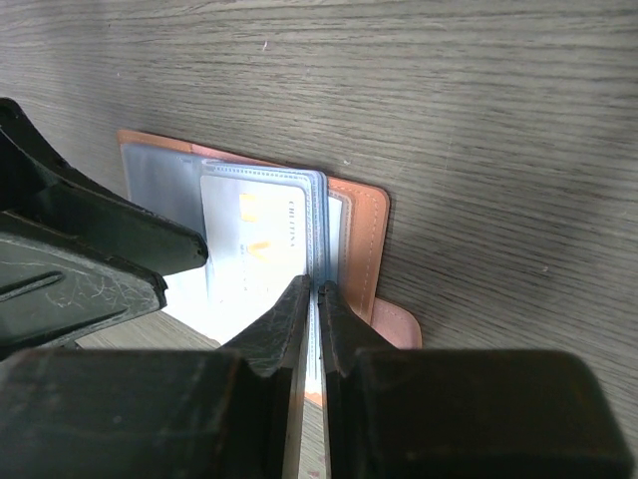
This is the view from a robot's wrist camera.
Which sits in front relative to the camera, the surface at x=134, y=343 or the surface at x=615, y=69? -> The surface at x=615, y=69.
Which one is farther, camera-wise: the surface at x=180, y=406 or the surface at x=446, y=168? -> The surface at x=446, y=168.
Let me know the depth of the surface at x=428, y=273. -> 0.128 metres.
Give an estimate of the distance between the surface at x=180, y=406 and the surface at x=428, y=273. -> 0.107 metres.
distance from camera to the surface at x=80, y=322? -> 0.142 metres.
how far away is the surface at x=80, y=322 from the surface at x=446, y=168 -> 0.138 metres.
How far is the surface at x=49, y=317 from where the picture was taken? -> 0.142 metres.
